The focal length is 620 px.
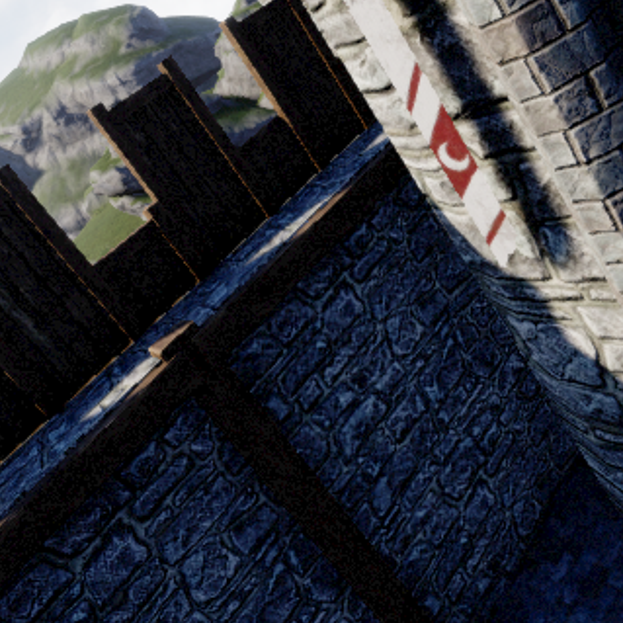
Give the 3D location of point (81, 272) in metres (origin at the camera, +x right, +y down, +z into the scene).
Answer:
(-2.20, -0.40, 5.88)

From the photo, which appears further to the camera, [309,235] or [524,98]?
[309,235]

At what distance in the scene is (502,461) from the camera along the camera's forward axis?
7889 millimetres

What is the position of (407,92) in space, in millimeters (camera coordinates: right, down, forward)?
(705, -1636, 4471)

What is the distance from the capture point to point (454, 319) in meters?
7.37

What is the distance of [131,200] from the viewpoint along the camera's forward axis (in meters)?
56.0

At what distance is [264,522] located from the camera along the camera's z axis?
19.9 ft

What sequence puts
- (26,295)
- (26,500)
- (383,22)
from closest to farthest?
(383,22) < (26,500) < (26,295)

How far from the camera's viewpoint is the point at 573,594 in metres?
7.44

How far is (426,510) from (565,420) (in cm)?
179

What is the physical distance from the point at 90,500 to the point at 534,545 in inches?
217

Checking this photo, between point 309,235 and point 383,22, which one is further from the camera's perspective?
point 309,235

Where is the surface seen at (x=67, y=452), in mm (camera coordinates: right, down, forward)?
(-1913, 1059, 5018)

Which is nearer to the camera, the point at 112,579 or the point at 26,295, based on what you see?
the point at 112,579

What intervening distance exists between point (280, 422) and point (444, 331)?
7.60 ft

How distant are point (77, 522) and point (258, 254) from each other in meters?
2.77

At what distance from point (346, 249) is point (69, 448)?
3.18 metres

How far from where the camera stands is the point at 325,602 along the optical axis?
6481mm

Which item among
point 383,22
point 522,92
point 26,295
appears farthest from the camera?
point 26,295

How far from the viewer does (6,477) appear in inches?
208

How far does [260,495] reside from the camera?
6.02 metres

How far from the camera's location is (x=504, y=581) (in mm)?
7948

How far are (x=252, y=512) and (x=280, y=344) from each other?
4.99 feet
